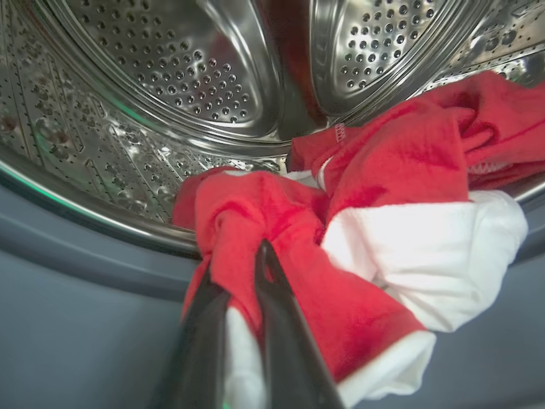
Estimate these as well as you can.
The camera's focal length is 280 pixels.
Q1. Depth of pixel 286,37 from the viewer, in centimetres? Answer in a sentence.
A1. From where the picture was taken, pixel 286,37 is about 33.0 cm away.

Q2. camera to pixel 204,19 distance pls
Give it in centimetres. Answer in a sentence.
A2. The distance from the camera to pixel 204,19 is 31.4 cm.

Q3. Camera distance of pixel 169,19, in centimetres? Answer in a sentence.
A3. The range from the camera to pixel 169,19 is 30.8 cm.

Q4. Find the depth of pixel 192,91. Give it in centimetres. Answer in a sentence.
A4. The camera's distance to pixel 192,91 comes out to 35.1 cm.

Q5. Distance of pixel 221,38 from camera < 80 cm? True or false?
A5. true

Q6. Find the distance between pixel 250,16 and the camera. Give it in centimetres. Answer in a sentence.
A6. Along the camera's viewing axis, pixel 250,16 is 31.4 cm out.

Q7. How long would a straight line from pixel 221,38 to pixel 169,19 be, in centimetres? Answer in a sentence.
A7. Between pixel 221,38 and pixel 169,19, the distance is 6.1 cm.

